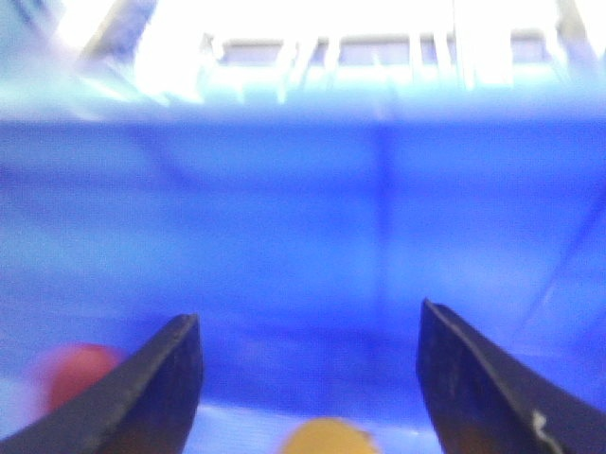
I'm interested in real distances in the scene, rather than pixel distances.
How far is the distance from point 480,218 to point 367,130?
5.4 cm

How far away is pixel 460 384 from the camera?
3.59 inches

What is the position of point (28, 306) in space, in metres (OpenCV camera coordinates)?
(-0.168, 0.054, 0.283)

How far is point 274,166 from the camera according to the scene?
15.0cm

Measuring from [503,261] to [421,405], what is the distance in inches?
3.93

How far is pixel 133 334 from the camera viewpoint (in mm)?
279

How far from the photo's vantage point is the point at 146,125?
0.14m

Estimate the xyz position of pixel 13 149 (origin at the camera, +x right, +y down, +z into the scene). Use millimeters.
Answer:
(-101, -23, 162)

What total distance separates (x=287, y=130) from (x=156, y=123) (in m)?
0.04

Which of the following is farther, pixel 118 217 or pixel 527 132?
pixel 118 217

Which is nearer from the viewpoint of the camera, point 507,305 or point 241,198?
point 241,198

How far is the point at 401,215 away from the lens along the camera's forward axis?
16.1cm

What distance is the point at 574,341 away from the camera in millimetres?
220

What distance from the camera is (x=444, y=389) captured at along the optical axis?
0.326 feet

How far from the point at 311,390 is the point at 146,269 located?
0.348 feet

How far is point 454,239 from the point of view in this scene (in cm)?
16.8

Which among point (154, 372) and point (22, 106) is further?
point (22, 106)
